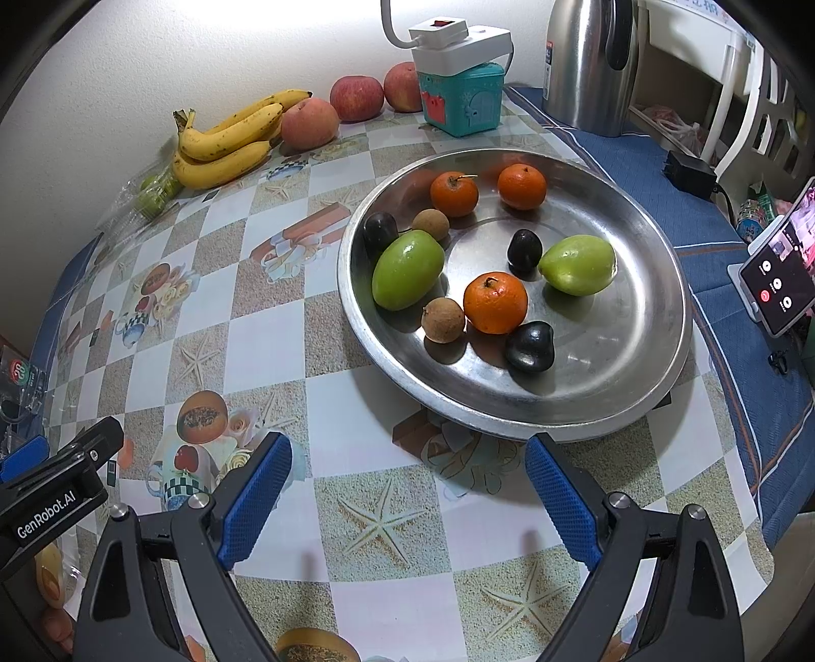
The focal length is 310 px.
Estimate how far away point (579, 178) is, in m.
0.202
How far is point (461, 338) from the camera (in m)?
0.185
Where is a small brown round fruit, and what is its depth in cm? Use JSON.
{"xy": [442, 315], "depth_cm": 16.8}
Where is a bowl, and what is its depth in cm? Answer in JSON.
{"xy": [621, 341], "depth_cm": 16.7}
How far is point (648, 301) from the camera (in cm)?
16.7
